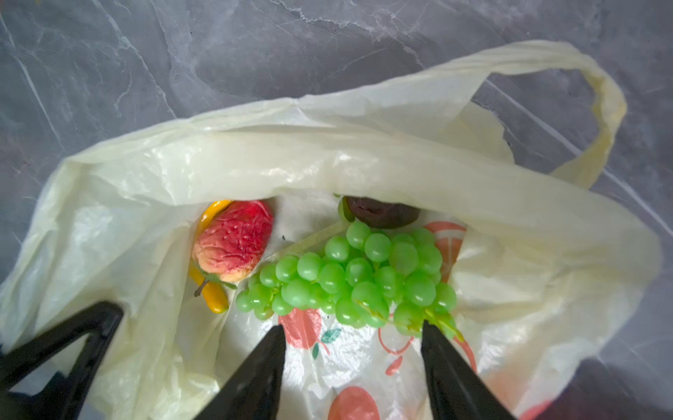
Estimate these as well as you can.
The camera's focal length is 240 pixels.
Q: Would a gripper nudging the red strawberry at <233, 242> straight to the image's closest side edge push it left or right?
A: Left
Q: Was the camera aimed too far right to have the yellow banana at <215, 302> centred?
A: Yes
